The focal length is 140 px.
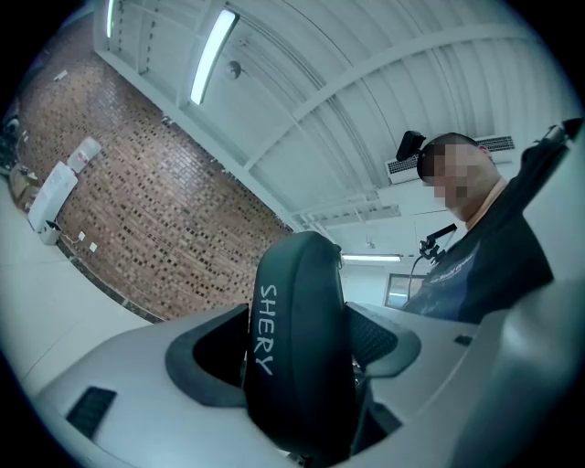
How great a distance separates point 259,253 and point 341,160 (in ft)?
6.452

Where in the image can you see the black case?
(292, 274)

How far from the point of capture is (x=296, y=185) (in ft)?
7.860

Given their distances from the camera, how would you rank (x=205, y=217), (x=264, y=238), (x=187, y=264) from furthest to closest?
(x=264, y=238) > (x=205, y=217) > (x=187, y=264)

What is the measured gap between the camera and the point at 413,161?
1020 millimetres

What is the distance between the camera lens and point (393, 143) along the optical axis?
3.883 feet

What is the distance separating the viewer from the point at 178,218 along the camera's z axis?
1.561 metres

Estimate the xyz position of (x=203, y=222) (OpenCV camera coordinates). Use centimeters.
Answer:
(-132.8, -16.3, 179.1)

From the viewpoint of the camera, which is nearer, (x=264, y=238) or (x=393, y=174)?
(x=393, y=174)

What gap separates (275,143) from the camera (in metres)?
1.824

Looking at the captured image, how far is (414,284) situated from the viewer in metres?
2.617

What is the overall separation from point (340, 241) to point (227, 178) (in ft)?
9.268

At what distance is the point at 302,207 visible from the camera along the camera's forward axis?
2.892 meters

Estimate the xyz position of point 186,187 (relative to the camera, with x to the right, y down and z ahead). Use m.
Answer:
(-1.562, -0.663, 1.630)

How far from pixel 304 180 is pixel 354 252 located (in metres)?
2.374

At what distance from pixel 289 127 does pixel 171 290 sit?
2.567 metres

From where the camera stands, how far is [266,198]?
253.6 centimetres

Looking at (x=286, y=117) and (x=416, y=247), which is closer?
(x=286, y=117)
